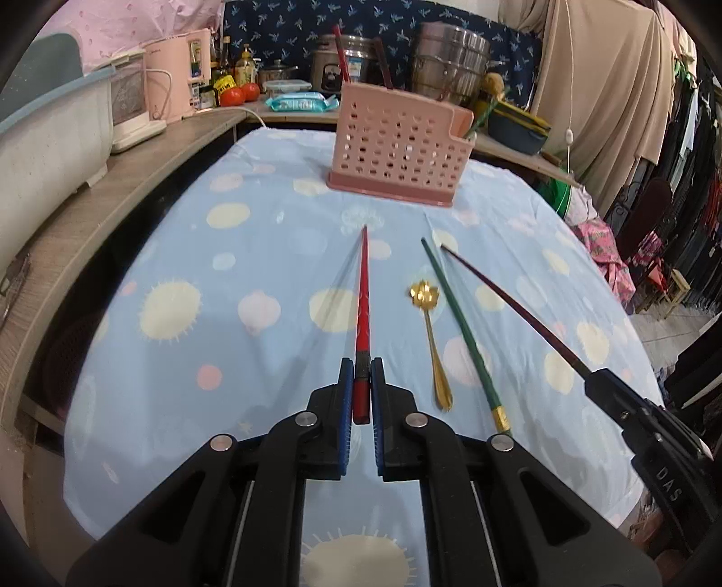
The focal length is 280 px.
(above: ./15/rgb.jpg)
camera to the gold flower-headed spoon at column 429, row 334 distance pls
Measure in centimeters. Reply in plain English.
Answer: 22.4 cm, roughly.
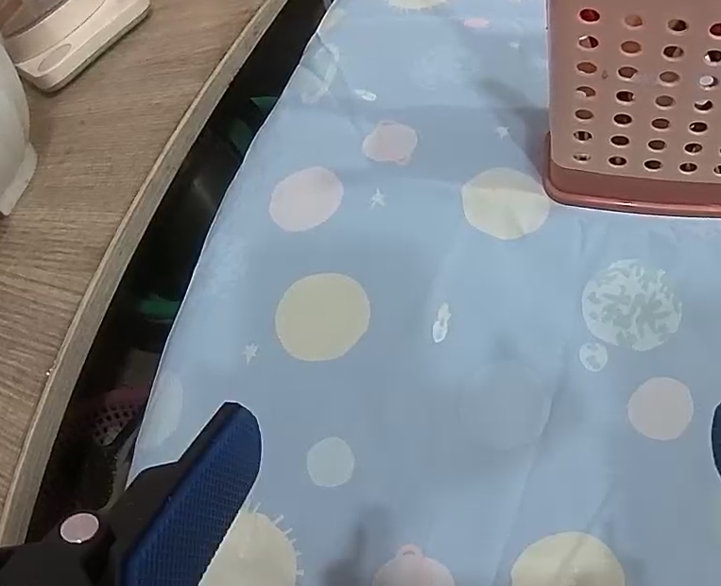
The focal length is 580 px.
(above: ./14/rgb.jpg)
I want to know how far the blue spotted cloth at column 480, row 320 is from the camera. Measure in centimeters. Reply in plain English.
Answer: Around 28.3 cm.
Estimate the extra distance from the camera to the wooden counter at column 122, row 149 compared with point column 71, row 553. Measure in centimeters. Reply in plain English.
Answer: The wooden counter at column 122, row 149 sits 31.2 cm further back.
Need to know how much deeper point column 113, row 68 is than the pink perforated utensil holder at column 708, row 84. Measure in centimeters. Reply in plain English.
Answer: Approximately 25.0 cm.
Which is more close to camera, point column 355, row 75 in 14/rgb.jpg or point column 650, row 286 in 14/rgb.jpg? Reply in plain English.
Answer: Point column 650, row 286 in 14/rgb.jpg is nearer.
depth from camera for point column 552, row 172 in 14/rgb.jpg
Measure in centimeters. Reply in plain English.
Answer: Estimated at 30.1 cm.
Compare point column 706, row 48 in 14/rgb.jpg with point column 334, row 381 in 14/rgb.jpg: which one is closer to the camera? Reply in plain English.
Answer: Point column 706, row 48 in 14/rgb.jpg is closest.
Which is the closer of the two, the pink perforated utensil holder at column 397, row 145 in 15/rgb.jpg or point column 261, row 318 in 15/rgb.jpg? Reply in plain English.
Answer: Point column 261, row 318 in 15/rgb.jpg is closest.
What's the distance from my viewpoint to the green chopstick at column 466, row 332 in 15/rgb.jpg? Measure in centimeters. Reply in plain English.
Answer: Looks like 22.8 cm.
